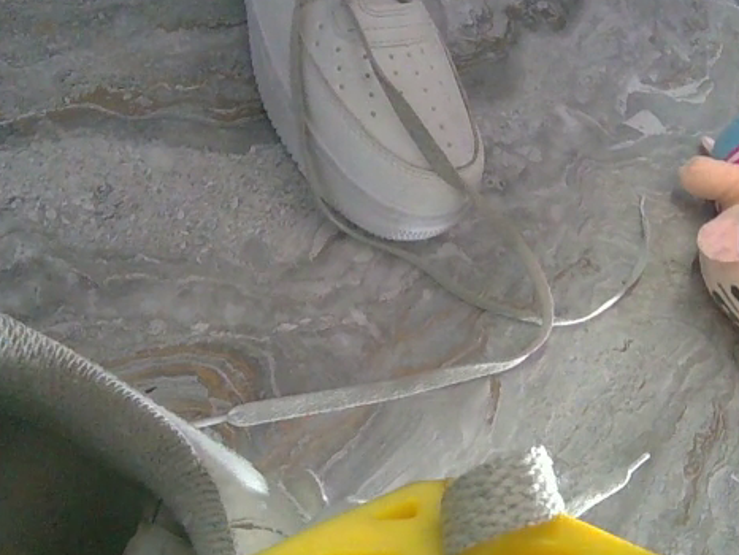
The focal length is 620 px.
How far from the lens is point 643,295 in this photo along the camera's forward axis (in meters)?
0.337

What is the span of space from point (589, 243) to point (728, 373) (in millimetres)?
111

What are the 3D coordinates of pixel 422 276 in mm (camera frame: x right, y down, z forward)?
(25, 0, 291)

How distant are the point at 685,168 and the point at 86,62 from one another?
323 millimetres

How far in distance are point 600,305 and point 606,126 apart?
0.130 meters

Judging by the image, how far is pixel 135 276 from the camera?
24.6 centimetres

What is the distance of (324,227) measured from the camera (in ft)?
0.929

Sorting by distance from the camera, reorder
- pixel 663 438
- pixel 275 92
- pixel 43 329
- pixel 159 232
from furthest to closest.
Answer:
pixel 663 438
pixel 275 92
pixel 159 232
pixel 43 329

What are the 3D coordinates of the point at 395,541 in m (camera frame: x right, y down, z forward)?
(0.003, 0.031, 0.072)

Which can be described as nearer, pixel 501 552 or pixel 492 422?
pixel 501 552

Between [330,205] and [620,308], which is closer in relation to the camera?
[330,205]

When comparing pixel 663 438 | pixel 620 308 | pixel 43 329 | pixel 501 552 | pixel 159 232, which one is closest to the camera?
pixel 501 552

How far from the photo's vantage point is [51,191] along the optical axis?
248 millimetres

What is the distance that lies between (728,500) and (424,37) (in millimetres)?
274

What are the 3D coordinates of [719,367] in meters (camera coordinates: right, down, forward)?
(0.199, 0.051, 0.336)

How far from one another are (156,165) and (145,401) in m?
0.151

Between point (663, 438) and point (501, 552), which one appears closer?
point (501, 552)

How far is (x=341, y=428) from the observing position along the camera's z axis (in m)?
0.249

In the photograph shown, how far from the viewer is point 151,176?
26.4cm

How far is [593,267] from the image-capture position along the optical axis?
0.332 m

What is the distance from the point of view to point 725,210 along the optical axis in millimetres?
336

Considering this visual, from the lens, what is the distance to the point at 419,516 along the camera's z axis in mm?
78

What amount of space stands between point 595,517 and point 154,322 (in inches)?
8.13
